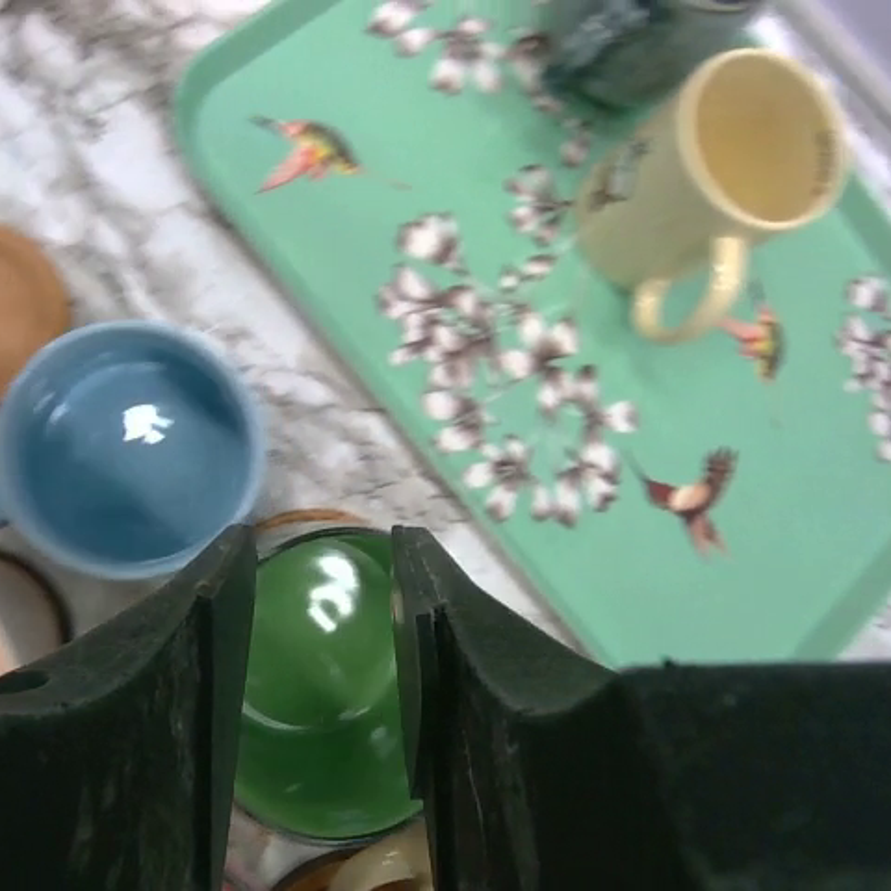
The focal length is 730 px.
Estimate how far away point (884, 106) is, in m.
0.458
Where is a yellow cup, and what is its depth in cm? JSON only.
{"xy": [737, 162], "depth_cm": 36.2}
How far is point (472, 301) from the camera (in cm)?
37.7
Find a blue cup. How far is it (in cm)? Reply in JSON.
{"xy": [132, 440], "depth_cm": 32.9}
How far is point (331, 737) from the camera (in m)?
0.325
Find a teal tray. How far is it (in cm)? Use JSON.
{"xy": [424, 251], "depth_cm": 37.4}
